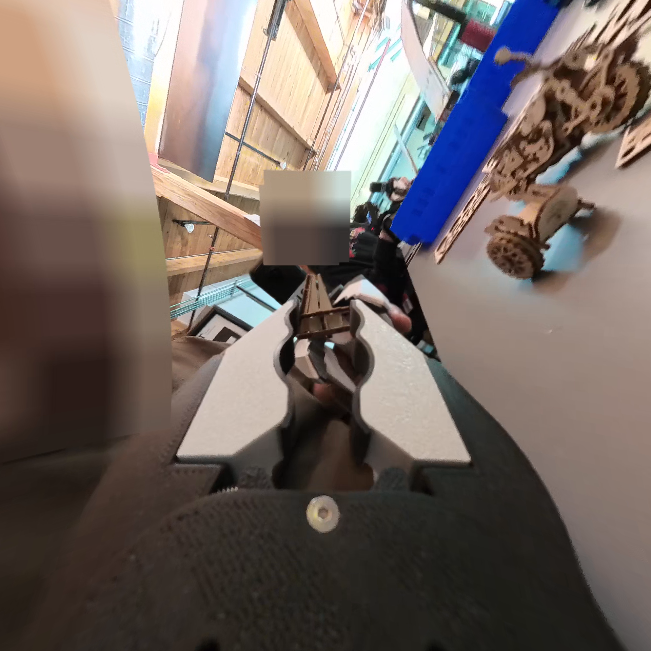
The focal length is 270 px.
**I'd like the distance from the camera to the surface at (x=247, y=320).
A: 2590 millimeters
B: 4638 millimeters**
B: 4638 millimeters

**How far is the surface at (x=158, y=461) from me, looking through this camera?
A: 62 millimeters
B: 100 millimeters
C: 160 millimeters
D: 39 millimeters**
A: 62 millimeters

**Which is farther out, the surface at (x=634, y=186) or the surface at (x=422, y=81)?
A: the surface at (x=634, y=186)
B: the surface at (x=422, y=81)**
B: the surface at (x=422, y=81)

